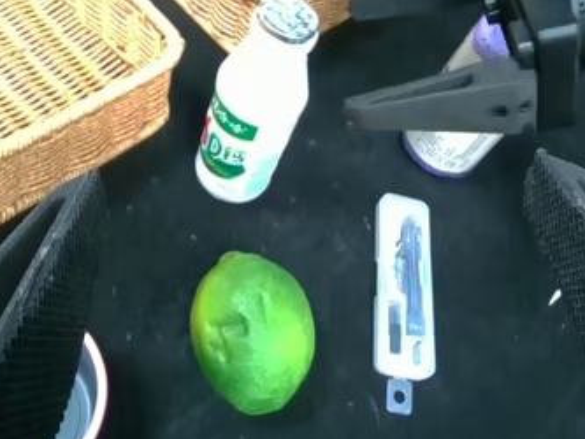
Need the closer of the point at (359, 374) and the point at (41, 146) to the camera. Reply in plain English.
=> From the camera's viewpoint, the closer of the point at (359, 374) and the point at (41, 146) is the point at (41, 146).
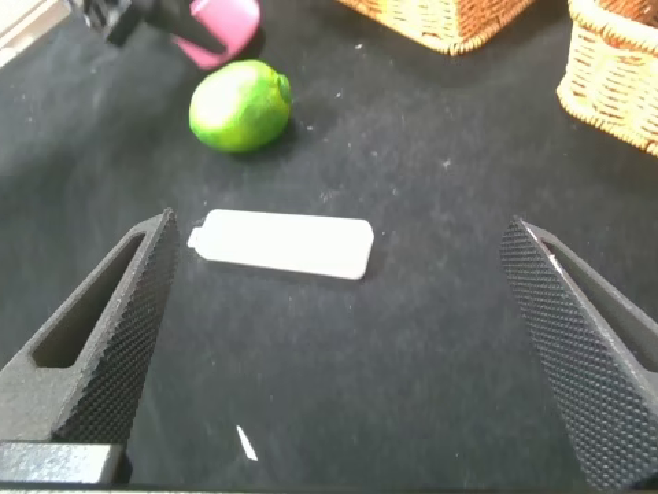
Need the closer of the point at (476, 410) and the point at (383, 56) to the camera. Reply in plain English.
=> From the camera's viewpoint, the closer of the point at (476, 410) and the point at (383, 56) is the point at (476, 410).
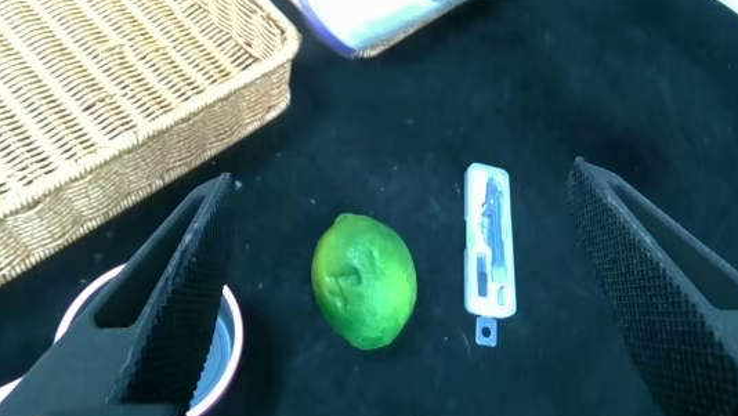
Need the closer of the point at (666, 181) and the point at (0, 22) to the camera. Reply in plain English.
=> From the camera's viewpoint, the closer of the point at (666, 181) and the point at (0, 22) is the point at (0, 22).
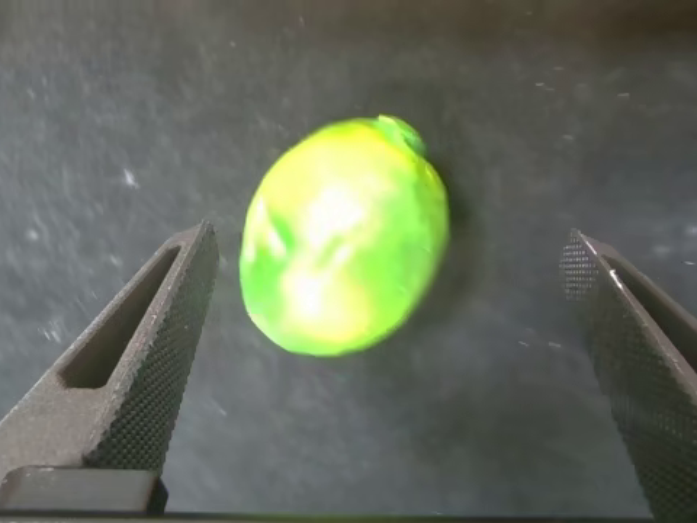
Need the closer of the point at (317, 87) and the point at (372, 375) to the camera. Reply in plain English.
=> From the camera's viewpoint, the closer of the point at (317, 87) and the point at (372, 375) is the point at (317, 87).
